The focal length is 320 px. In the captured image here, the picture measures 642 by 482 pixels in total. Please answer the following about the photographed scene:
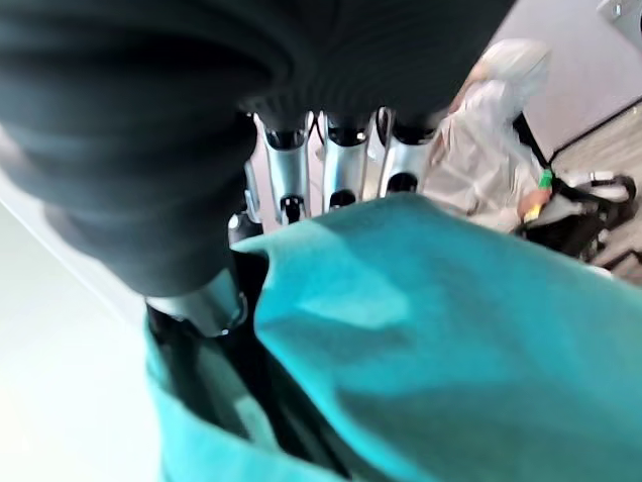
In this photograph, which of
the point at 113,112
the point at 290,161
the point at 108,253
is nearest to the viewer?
the point at 113,112

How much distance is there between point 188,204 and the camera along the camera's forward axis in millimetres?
65

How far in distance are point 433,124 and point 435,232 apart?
48 millimetres

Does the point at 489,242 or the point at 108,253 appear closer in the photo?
the point at 108,253

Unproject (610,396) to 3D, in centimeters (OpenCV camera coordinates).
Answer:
(7.7, 4.1, 8.6)

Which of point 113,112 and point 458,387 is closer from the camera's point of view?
point 113,112

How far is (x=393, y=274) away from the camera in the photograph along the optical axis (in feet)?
0.34

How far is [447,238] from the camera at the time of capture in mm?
112

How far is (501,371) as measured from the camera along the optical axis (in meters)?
0.09

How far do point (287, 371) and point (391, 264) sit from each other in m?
0.05

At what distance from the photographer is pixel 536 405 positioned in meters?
0.09

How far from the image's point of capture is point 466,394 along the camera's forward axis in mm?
86

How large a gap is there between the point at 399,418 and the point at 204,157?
7.7 cm

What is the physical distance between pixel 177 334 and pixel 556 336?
0.11 meters

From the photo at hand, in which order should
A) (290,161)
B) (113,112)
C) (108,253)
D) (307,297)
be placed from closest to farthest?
(113,112) → (108,253) → (307,297) → (290,161)

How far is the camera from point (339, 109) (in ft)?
0.27

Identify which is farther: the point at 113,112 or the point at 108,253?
the point at 108,253

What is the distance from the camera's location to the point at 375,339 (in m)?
0.09

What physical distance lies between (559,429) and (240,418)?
0.08 metres

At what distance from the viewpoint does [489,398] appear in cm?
8.6

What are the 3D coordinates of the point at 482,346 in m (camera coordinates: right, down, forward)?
(0.046, 0.030, 0.094)

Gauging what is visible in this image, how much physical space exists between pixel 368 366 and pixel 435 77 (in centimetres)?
7.4

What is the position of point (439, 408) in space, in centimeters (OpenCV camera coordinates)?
(3.1, 4.4, 8.4)
